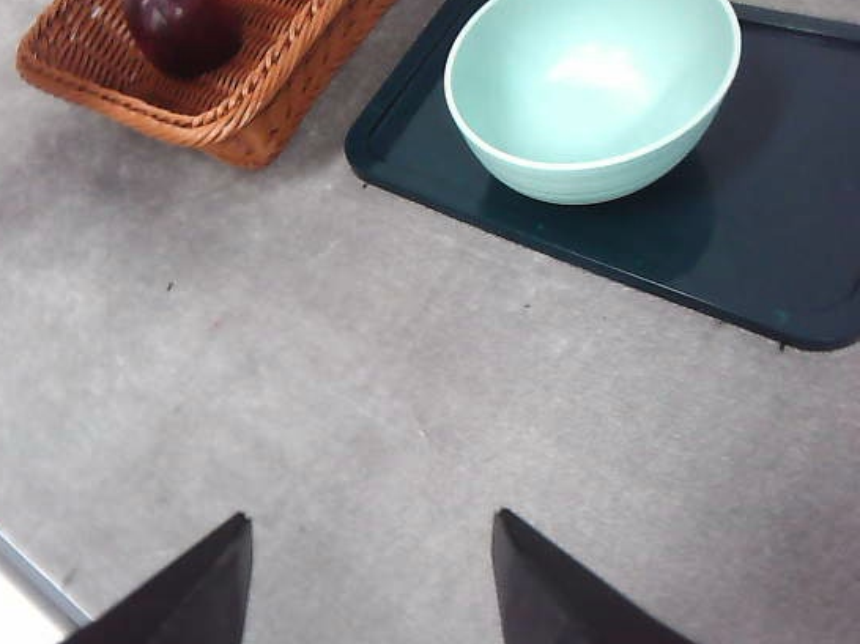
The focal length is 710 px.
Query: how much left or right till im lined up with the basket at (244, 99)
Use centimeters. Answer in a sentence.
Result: The lateral shift required before the jaws line up with the basket at (244, 99) is 6.1 centimeters left.
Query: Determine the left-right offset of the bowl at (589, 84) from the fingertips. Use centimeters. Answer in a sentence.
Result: In the left-right direction, the bowl at (589, 84) is displaced from the claw by 11.1 centimeters right.
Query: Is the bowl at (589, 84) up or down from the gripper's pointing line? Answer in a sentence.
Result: For pointing at the bowl at (589, 84), the required vertical shift in the gripper's own frame is up.
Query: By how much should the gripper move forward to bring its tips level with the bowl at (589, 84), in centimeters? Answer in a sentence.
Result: The forward offset of the bowl at (589, 84) from the gripper's fingertips along the tool axis is 28.1 centimeters.
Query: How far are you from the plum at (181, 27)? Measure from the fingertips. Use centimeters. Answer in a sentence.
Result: The gap between the jaw tips and the plum at (181, 27) is about 38.6 centimeters.
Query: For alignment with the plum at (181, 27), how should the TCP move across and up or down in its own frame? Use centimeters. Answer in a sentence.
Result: In the gripper's own frame, pointing the fingers straight at the plum at (181, 27) calls for a shift of 10.9 centimeters left and 10.5 centimeters up.
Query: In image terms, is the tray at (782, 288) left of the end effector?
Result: No
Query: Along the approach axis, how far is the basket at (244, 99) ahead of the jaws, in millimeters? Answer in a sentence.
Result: For the fingertips to be even with the basket at (244, 99), the arm must advance 269 millimeters.
